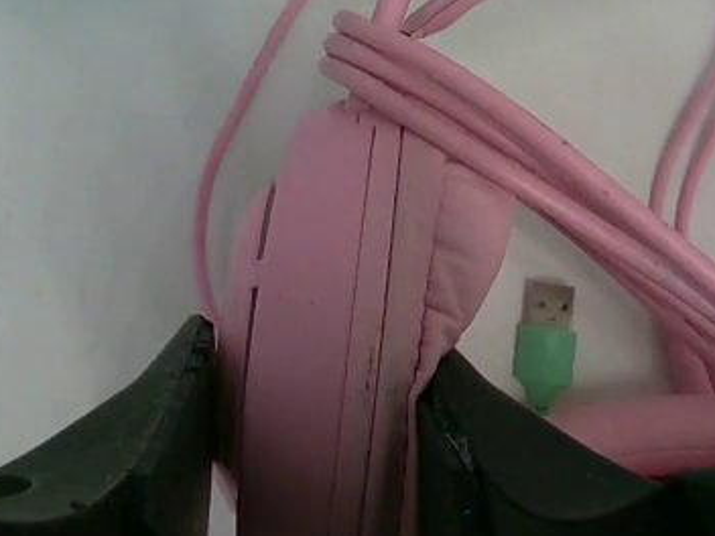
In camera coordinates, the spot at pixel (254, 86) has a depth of 235 millimetres.
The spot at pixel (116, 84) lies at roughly 236 millimetres from the camera.
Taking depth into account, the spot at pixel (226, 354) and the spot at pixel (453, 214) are 41 millimetres apart.
